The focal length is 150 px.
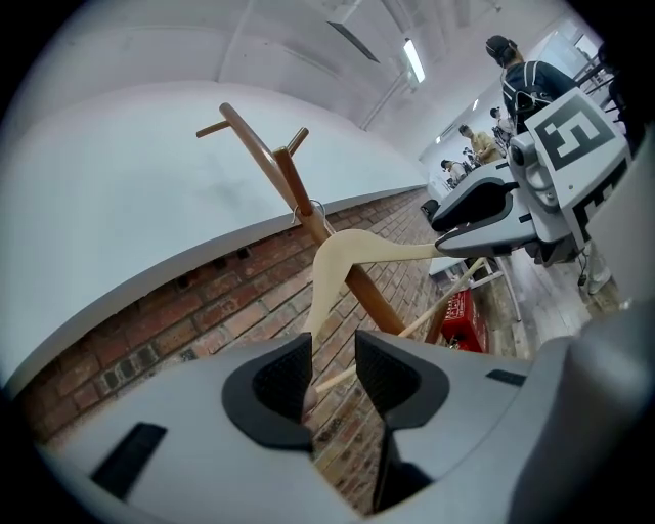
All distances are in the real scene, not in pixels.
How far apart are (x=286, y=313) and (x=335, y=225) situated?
46.4cm

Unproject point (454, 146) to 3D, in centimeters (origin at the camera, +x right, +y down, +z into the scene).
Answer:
(385.2, -348.5, 330.9)

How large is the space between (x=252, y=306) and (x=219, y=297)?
92 millimetres

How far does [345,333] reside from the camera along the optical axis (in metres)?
0.489

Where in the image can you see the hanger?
[338,255]

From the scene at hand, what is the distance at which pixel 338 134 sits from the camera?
113.8cm

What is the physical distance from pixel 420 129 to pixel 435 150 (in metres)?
0.966

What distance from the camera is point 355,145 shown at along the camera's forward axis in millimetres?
1197

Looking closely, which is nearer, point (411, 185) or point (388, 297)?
point (388, 297)

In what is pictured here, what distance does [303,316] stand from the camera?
1.470 feet

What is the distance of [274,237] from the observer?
0.524 metres

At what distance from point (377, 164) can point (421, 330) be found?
1331mm

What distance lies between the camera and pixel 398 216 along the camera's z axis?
1205 mm

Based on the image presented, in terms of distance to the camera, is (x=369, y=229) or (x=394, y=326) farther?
(x=369, y=229)

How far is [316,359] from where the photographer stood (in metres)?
0.404

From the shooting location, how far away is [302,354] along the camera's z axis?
93 mm

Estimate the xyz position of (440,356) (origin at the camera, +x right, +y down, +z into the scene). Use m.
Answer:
(0.059, 0.052, 0.064)

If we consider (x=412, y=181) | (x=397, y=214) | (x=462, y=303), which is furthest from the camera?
(x=412, y=181)
